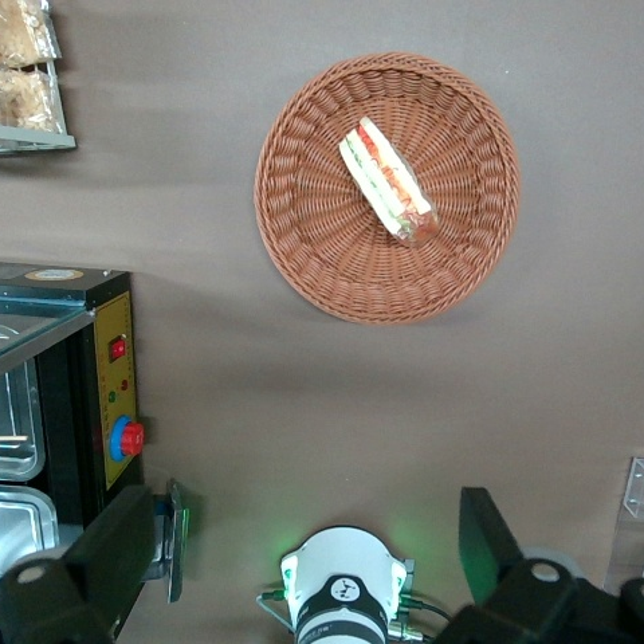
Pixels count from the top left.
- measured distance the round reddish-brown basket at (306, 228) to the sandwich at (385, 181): 0.137 m
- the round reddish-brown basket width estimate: 0.292 m
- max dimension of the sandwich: 0.149 m
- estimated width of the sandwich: 0.053 m
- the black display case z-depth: 0.591 m
